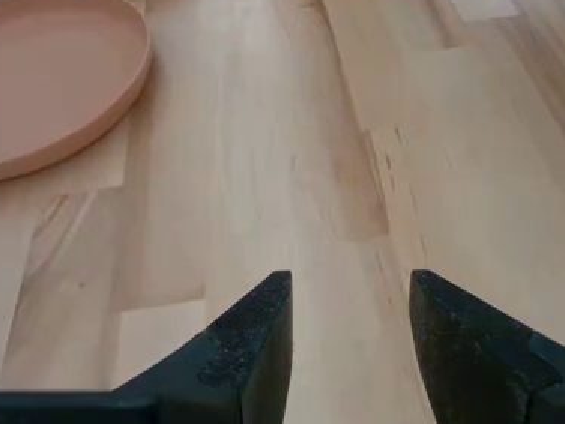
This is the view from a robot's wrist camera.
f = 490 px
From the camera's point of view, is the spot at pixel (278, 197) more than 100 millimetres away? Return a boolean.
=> True
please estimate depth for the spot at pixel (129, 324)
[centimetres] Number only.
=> 22.2
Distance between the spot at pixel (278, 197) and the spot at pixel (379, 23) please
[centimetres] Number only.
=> 16.5
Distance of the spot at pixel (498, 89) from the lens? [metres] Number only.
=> 0.285
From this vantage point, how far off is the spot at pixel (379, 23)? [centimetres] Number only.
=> 33.7
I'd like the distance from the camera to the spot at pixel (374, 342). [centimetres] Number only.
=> 20.4
